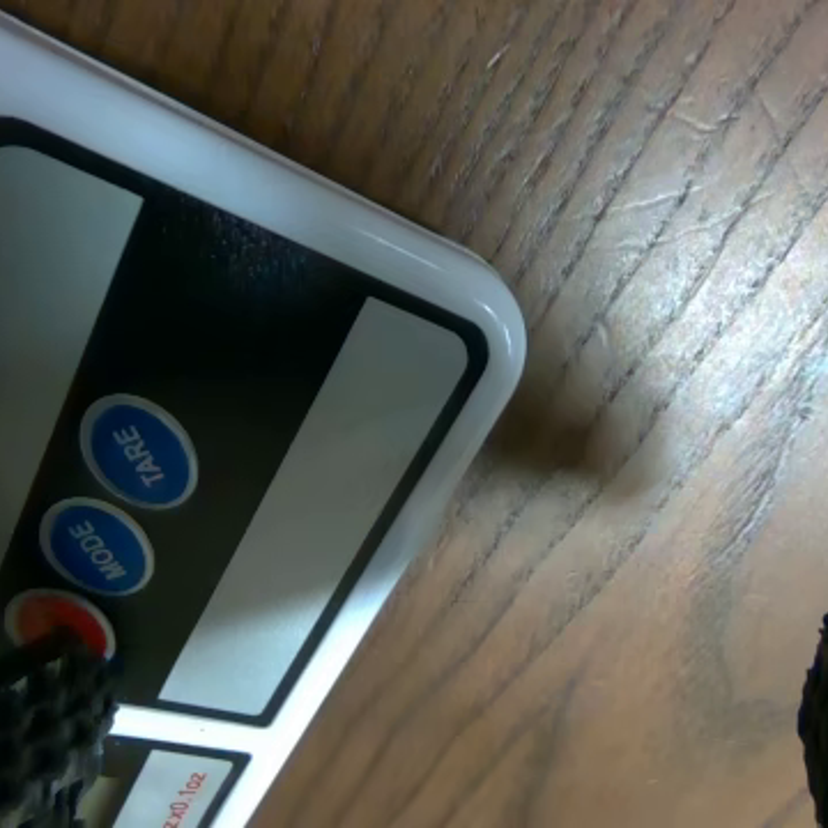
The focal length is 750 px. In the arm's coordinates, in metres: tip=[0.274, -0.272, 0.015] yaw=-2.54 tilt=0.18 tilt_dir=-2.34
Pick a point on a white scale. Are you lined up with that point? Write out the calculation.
White scale: pixel (120, 376)
Spot straight below the gripper: (424, 557)
Gap right in the picture ≈ -0.034 m
Gap up in the picture ≈ 0.041 m
Picture right, in the arm's axes = (cos(yaw), sin(yaw)) = (cos(-2.54), sin(-2.54)) = (-0.824, -0.566)
Picture up, in the arm's axes = (-sin(yaw), cos(yaw)) = (0.566, -0.824)
Move = gap right * picture right + gap up * picture up = -0.034 * (-0.824, -0.566) + 0.041 * (0.566, -0.824) = (0.051, -0.015) m
Goal = tip + move = (0.274, -0.272) + (0.051, -0.015) = (0.325, -0.287) m
Length of the move = sqrt(0.051^2 + (-0.015)^2) = 0.053 m
Lined up (within 0.02 m)? 0.053 >= 0.02, so no
